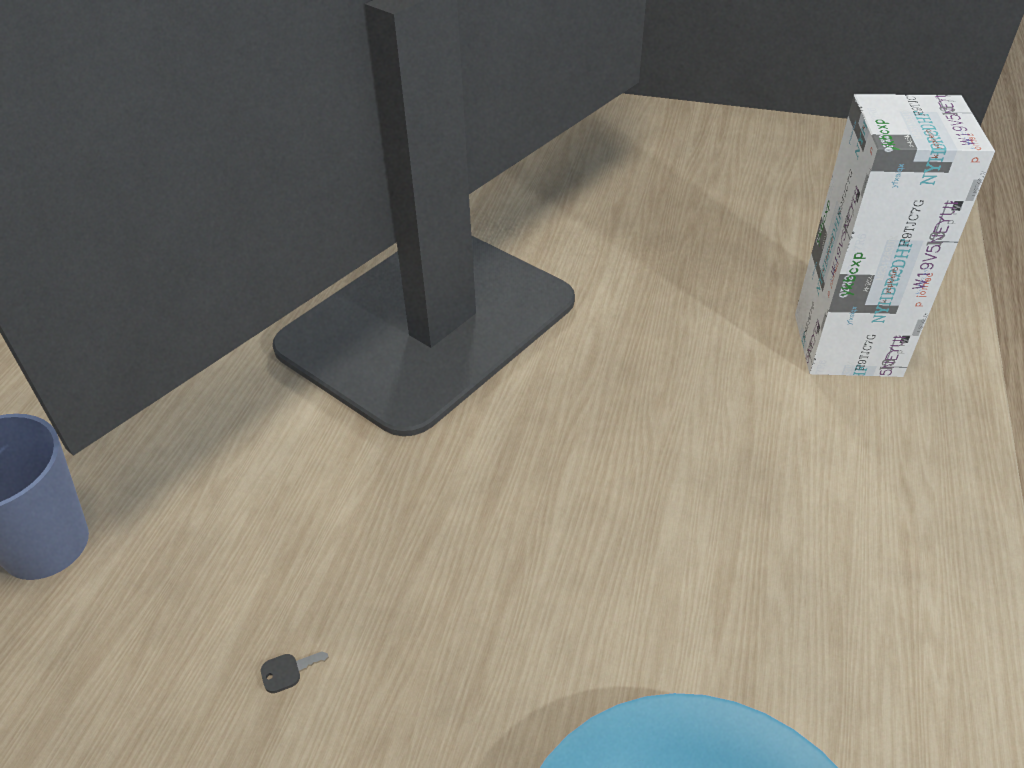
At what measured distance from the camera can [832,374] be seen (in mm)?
709

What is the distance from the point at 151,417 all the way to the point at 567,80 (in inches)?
17.00

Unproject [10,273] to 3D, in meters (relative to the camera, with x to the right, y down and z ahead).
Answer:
(-0.251, -0.055, 0.450)

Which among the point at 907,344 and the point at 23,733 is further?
the point at 907,344

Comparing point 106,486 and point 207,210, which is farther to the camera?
point 106,486

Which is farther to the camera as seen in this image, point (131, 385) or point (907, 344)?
point (907, 344)

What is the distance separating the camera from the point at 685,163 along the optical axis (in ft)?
3.06

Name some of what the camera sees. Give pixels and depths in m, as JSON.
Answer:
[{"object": "key", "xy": [287, 670], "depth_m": 0.538}, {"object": "monitor", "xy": [280, 190], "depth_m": 0.563}]

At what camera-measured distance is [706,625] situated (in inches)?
21.94

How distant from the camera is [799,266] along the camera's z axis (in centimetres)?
80.8

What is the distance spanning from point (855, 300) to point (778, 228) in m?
0.21

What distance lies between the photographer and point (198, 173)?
0.51 metres

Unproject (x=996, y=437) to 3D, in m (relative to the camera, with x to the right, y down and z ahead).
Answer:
(0.356, 0.039, 0.661)

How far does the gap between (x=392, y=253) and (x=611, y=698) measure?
464 mm

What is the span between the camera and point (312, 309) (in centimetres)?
76.3

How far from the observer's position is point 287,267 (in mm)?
598

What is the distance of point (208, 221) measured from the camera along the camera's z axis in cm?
53.0

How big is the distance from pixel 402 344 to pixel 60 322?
29.0cm
